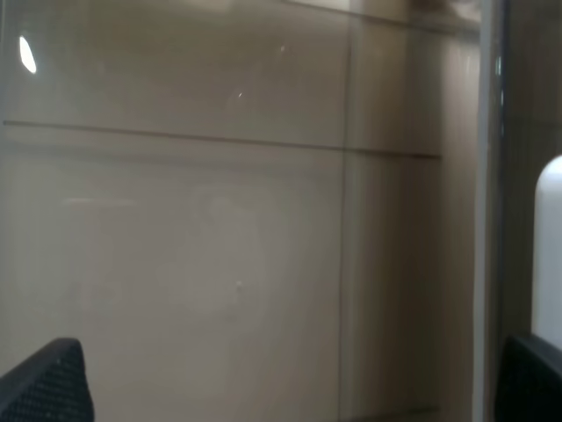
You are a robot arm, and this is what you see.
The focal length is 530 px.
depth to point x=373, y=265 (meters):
0.275
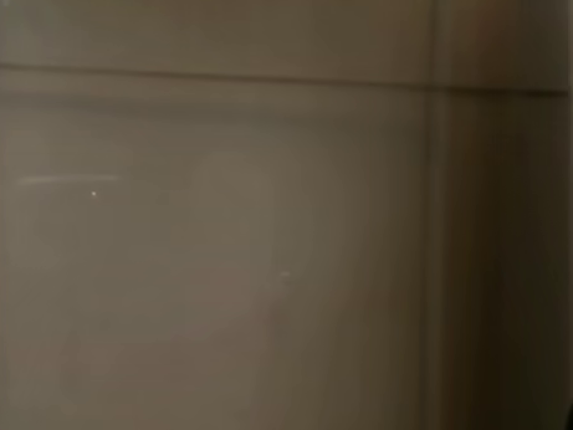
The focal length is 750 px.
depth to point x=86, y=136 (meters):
0.230
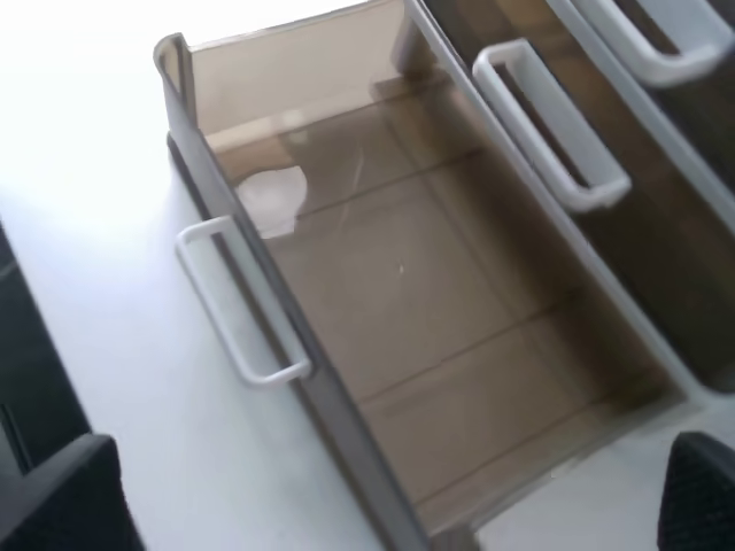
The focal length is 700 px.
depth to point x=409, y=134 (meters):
0.497
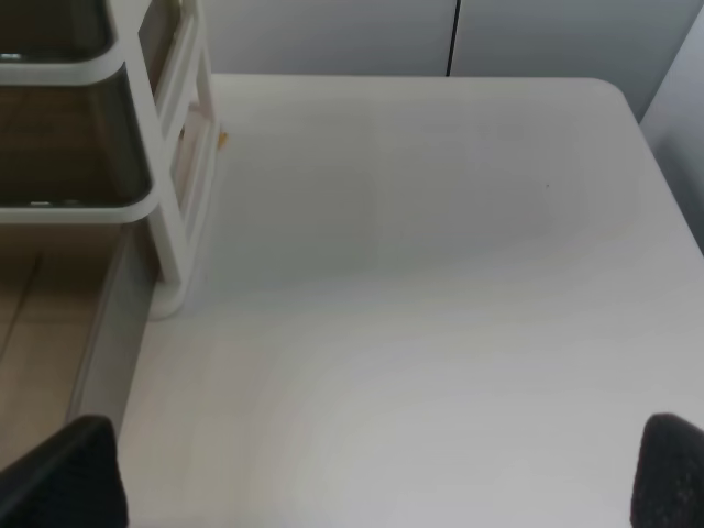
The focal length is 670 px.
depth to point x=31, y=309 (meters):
0.436
